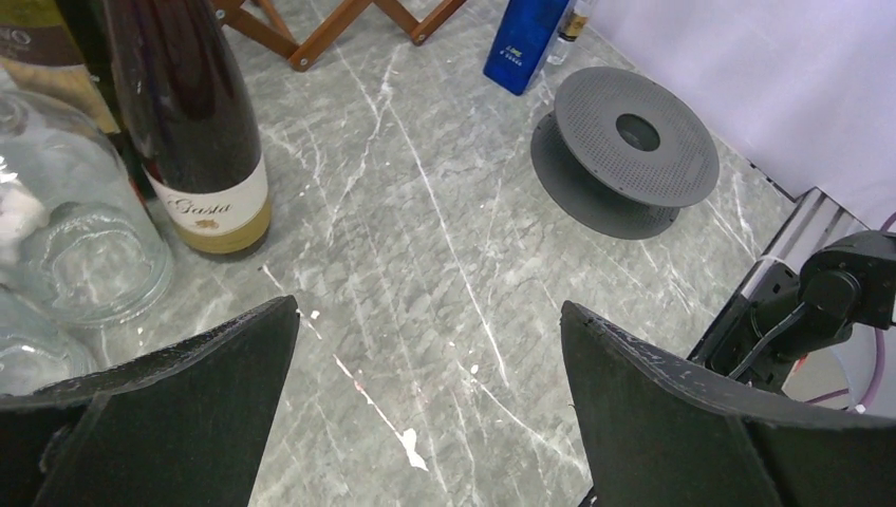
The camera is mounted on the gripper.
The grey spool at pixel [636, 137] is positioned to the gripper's right.
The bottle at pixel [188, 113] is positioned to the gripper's left.
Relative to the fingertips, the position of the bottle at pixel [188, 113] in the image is higher.
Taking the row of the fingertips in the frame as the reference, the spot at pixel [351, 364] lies below it.
